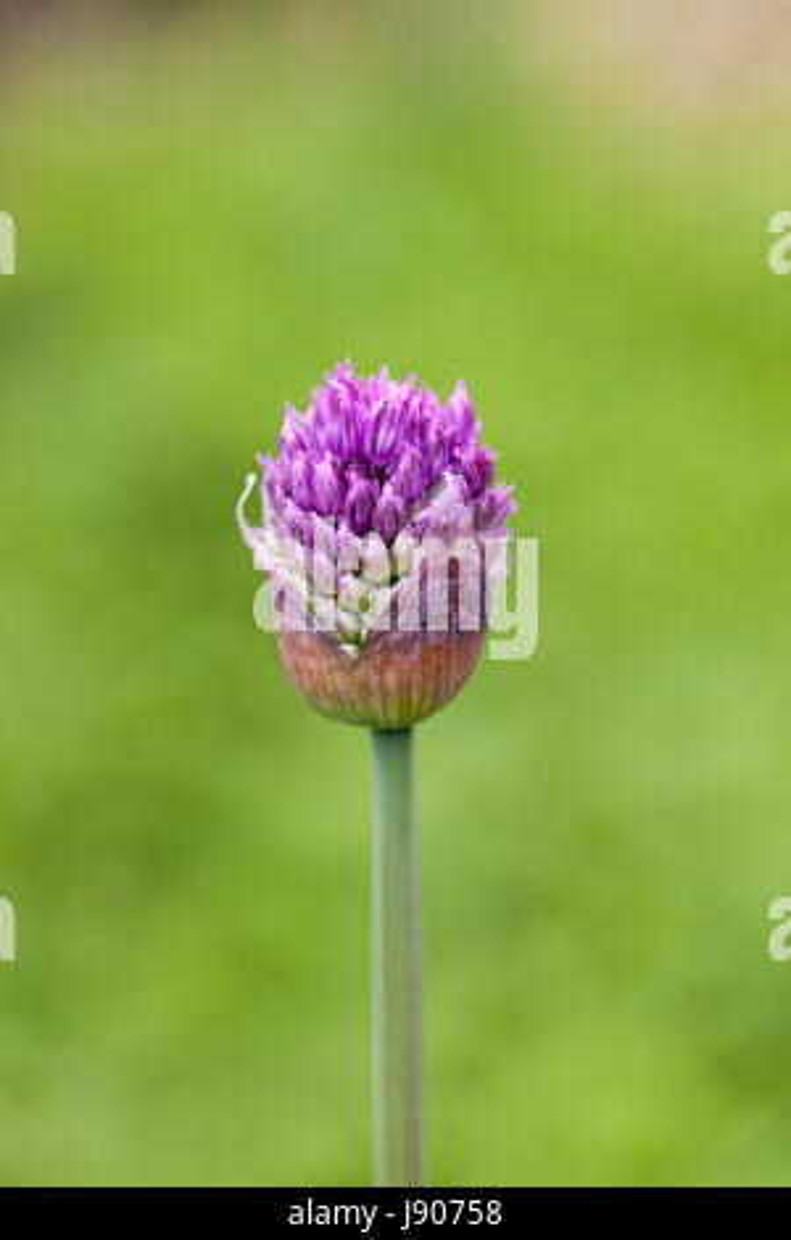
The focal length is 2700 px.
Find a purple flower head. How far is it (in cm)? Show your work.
Pixel: (375, 510)
Edges: (349, 708), (410, 375)
Size in the image = sqrt((410 - 349)^2 + (708 - 375)^2) = 339 px
True size ≈ 5.7 cm
Depth = focal length * true size / size in the image = 2700 * 5.7 / 339 = 45.4 cm
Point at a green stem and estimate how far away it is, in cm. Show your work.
Pixel: (399, 972)
Edges: (394, 734), (399, 1183)
Size in the image = sqrt((399 - 394)^2 + (1183 - 734)^2) = 449 px
True size ≈ 8.0 cm
Depth = focal length * true size / size in the image = 2700 * 8.0 / 449 = 48.1 cm
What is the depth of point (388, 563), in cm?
45.3
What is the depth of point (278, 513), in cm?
46.4
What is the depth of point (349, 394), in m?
0.459
